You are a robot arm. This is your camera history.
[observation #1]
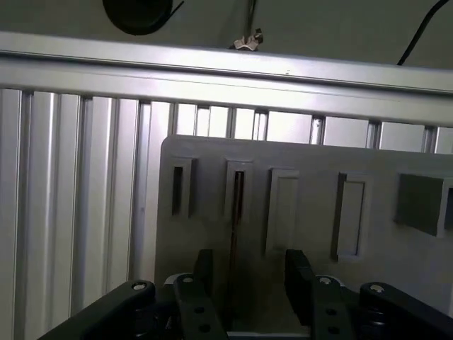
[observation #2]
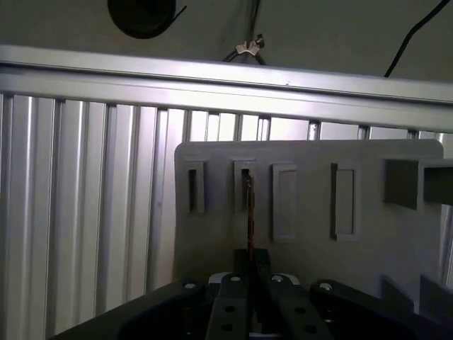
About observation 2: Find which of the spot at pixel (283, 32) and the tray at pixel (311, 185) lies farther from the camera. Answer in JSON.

{"result": "spot at pixel (283, 32)"}

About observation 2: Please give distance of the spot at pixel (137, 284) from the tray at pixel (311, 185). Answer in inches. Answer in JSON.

{"result_in": 6.3}

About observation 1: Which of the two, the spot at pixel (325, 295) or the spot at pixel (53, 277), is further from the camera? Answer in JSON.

{"result": "spot at pixel (53, 277)"}

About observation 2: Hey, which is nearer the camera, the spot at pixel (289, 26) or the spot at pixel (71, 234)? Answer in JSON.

{"result": "spot at pixel (71, 234)"}

